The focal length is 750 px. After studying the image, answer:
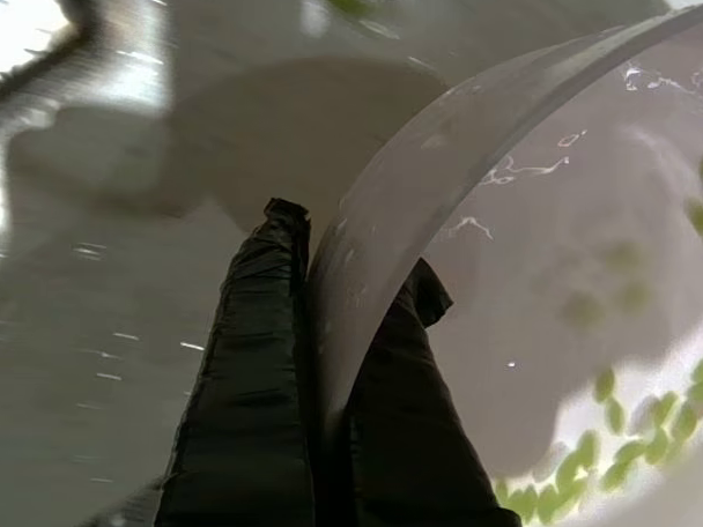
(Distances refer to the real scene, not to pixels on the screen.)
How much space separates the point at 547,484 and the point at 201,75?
0.138 m

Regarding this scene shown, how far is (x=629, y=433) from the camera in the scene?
0.639 feet

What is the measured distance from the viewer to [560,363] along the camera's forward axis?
0.189 m

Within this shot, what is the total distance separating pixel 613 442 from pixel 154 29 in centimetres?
15.6

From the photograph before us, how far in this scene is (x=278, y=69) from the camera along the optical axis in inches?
8.22

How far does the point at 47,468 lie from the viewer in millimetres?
218

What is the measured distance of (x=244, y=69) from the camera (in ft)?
0.675

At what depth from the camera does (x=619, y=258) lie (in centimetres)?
18.6

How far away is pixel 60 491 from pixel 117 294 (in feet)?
0.223

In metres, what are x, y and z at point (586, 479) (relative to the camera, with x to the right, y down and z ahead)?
(0.057, 0.054, 0.195)

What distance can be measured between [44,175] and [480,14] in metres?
0.130

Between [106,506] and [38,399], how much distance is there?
45 mm

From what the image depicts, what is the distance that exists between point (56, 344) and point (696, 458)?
0.560 ft

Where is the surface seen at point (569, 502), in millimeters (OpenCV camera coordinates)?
(53, 59, 194)

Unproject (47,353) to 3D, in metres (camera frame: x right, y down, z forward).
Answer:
(-0.088, 0.026, 0.208)

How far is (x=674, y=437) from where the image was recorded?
19.6cm

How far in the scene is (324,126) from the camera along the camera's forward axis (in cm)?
21.7

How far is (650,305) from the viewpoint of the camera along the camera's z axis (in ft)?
0.623
